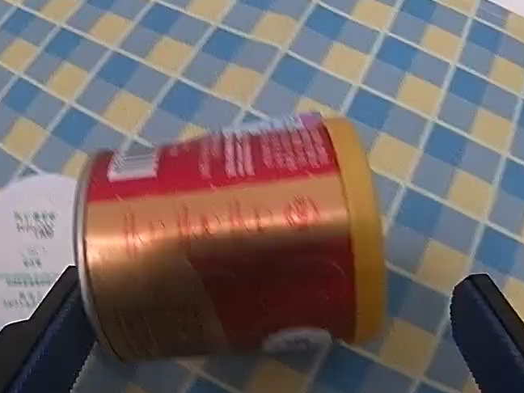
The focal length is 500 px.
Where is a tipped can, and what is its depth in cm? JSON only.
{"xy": [233, 251], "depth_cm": 9.6}
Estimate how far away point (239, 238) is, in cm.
9.6
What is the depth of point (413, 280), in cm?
14.4
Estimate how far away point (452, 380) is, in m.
0.130
